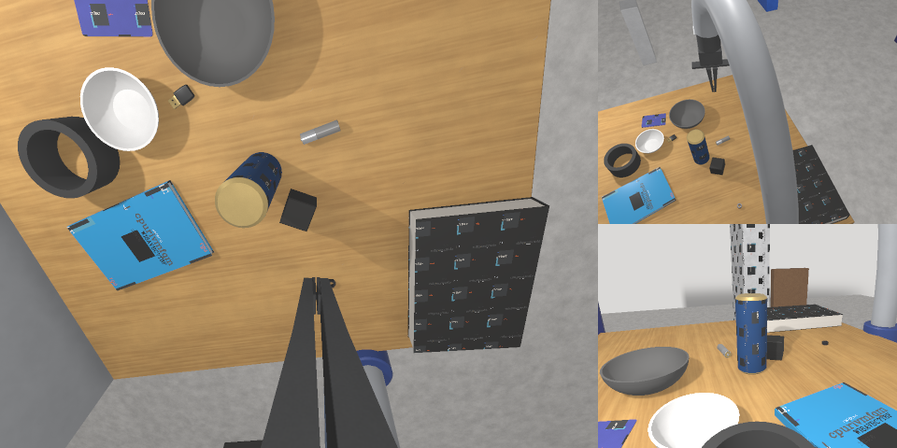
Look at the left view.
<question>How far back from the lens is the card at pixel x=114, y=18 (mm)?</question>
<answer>About 350 mm</answer>
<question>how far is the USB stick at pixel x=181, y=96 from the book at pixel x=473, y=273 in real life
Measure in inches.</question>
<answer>About 17.9 in</answer>
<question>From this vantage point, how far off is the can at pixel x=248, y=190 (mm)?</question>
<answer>About 287 mm</answer>
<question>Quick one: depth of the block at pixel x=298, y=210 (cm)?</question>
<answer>About 39.4 cm</answer>
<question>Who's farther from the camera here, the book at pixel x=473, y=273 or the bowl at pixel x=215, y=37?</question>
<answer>The book</answer>
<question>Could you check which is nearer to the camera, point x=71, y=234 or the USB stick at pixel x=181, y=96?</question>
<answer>The USB stick at pixel x=181, y=96</answer>
